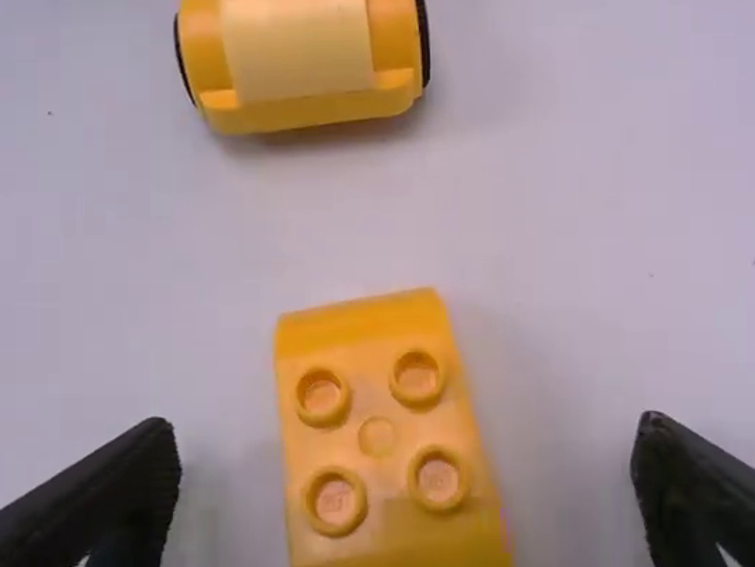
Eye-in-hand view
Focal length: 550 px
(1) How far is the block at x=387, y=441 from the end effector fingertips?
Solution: approximately 1.1 centimeters
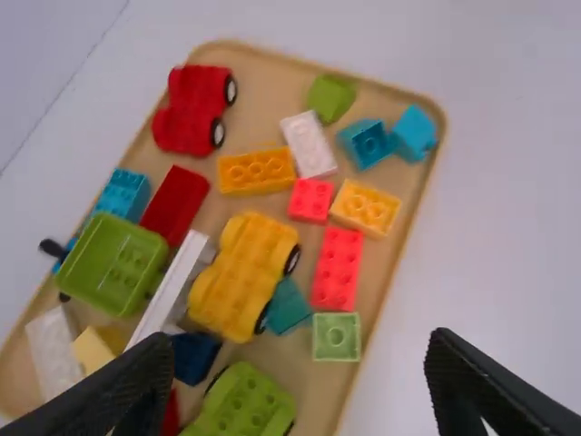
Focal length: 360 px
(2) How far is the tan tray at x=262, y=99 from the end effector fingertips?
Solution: approximately 30.2 centimeters
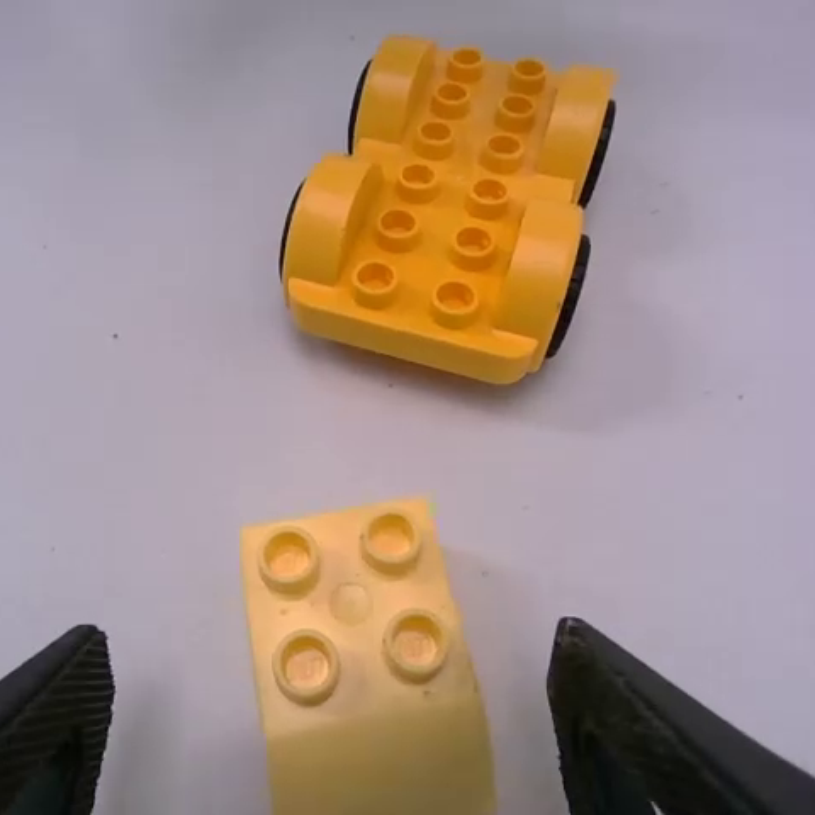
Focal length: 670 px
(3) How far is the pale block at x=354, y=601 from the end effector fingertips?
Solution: approximately 0.9 centimeters
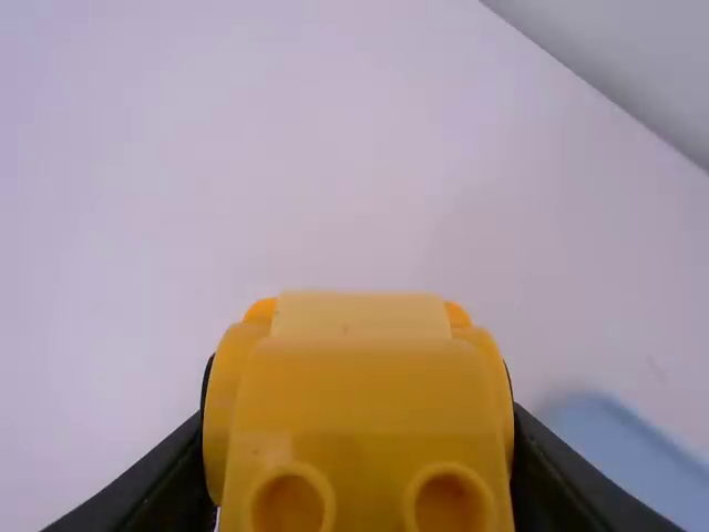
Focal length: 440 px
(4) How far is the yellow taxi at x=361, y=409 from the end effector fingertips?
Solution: approximately 3.2 centimeters
